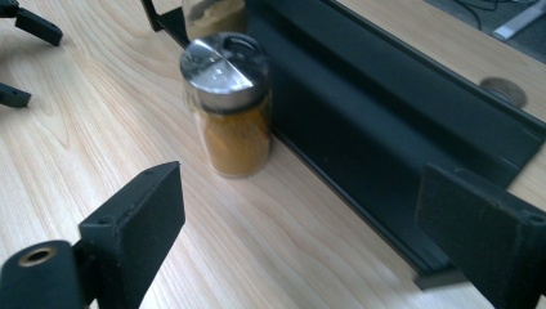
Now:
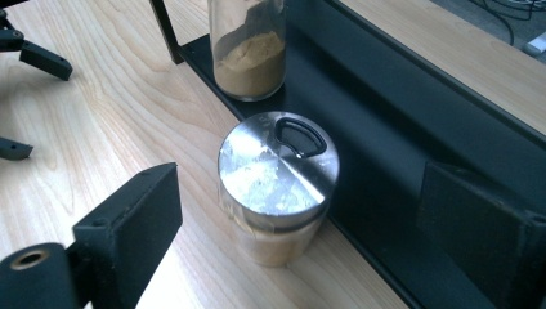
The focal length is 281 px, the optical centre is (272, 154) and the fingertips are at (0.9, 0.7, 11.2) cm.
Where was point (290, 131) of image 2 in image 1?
[235, 45]
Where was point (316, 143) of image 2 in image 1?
[252, 50]
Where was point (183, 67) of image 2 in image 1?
[161, 34]
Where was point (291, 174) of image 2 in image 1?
[233, 68]
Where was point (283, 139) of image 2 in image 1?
[229, 48]
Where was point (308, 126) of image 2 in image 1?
[248, 41]
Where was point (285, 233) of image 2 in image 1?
[233, 114]
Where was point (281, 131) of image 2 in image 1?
[228, 45]
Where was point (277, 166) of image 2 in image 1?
[224, 66]
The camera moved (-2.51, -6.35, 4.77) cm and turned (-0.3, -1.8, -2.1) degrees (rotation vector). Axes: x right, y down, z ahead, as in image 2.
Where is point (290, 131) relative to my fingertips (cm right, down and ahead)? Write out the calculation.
In image 1: (235, 45)
Lens distortion: small
Corrected for the turn = (235, 45) rotated by (0.3, 1.8, 2.1) degrees = (248, 43)
Disparity in y = 43 − 131 = -88 px
Pixels from centre = 43 − 154 = -111 px
Depth = (focal length × move down − pixels from centre × move ahead) / disparity = (281 × (-6.35) − (-111) × 4.77) / (-88) = (-1784.35 − (-529.47)) / (-88) = -1254.88 / (-88) = 14.3 cm
Right of the camera = (x − centre x) × depth / focal length = (290 − 272) × 14.3 / 281 = 0.9 cm
Down from the camera = (y − centre y) × depth / focal length = (131 − 154) × 14.3 / 281 = -1.2 cm
Offset = (right, down, depth) − fingertips = (0.9, -1.2, 14.3) − (0.9, 0.7, 11.2) = (0.0, -1.9, 3.1) cm
If I closed now, would that point be between the fingertips? no
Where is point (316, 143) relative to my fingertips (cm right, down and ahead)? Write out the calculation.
In image 1: (252, 50)
Lens distortion: small
Corrected for the turn = (252, 50) rotated by (0.3, 1.8, 2.1) degrees = (265, 48)
Disparity in y = 48 − 143 = -95 px
Pixels from centre = 48 − 154 = -106 px
Depth = (focal length × move down − pixels from centre × move ahead) / disparity = (281 × (-6.35) − (-106) × 4.77) / (-95) = (-1784.35 − (-505.62)) / (-95) = -1278.73 / (-95) = 13.5 cm
Right of the camera = (x − centre x) × depth / focal length = (316 − 272) × 13.5 / 281 = 2.1 cm
Down from the camera = (y − centre y) × depth / focal length = (143 − 154) × 13.5 / 281 = -0.5 cm
Offset = (right, down, depth) − fingertips = (2.1, -0.5, 13.5) − (0.9, 0.7, 11.2) = (1.2, -1.2, 2.3) cm
If I closed now, would that point be between the fingertips? no
